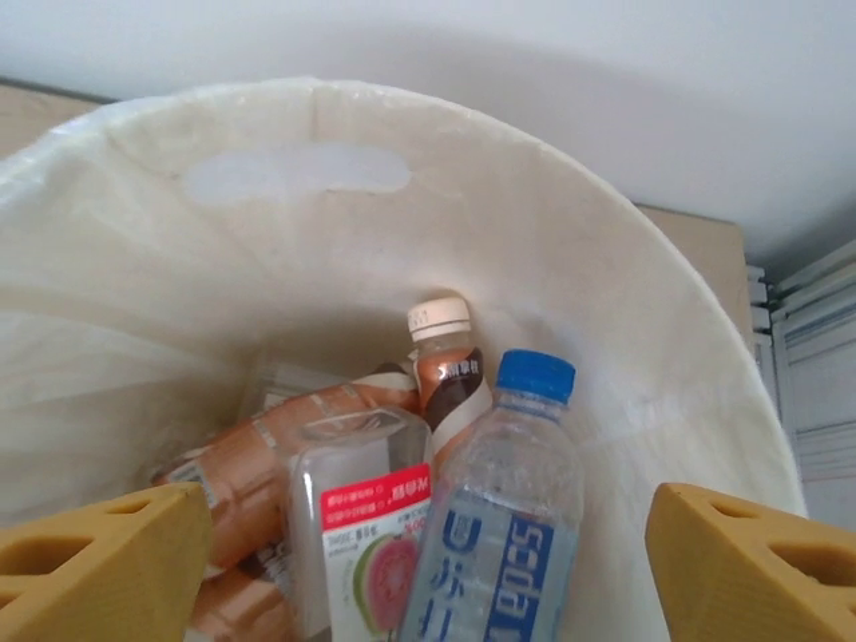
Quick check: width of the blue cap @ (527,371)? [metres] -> 0.017 metres
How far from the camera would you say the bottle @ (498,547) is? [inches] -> 7.4 inches
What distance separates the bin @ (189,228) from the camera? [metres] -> 0.212 metres
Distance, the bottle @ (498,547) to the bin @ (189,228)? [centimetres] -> 17.2 centimetres
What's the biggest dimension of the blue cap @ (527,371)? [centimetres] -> 3.1 centimetres
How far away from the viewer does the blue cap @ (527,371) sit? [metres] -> 0.221 metres
